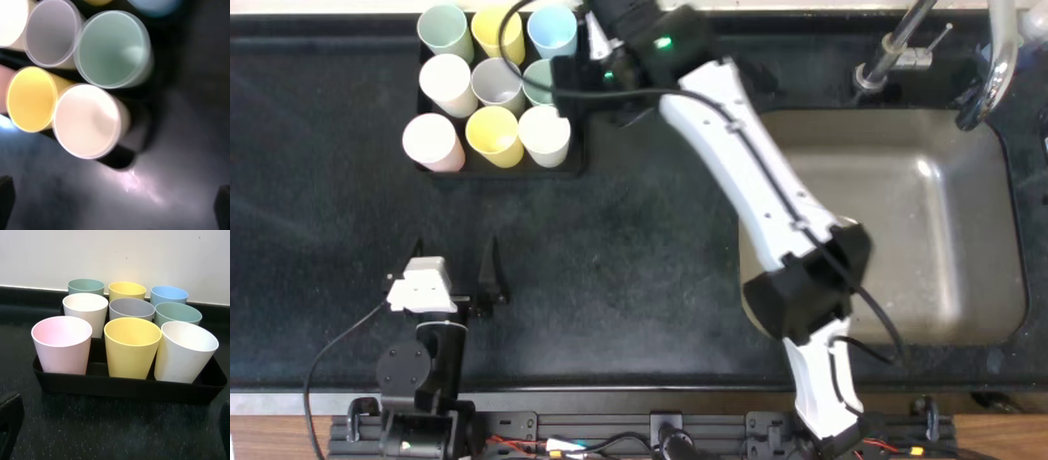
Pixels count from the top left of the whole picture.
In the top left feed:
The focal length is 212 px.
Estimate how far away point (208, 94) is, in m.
0.254
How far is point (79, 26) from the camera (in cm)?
21.7
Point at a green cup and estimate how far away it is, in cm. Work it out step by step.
Pixel: (112, 47)
Edge pixels: (75, 49), (151, 49)
Span in pixels = 151 - 75 = 76 px
True span: about 7.6 cm
Depth = focal length * true span / span in pixels = 212 * 7.6 / 76 = 21.2 cm
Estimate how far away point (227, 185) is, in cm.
25.1
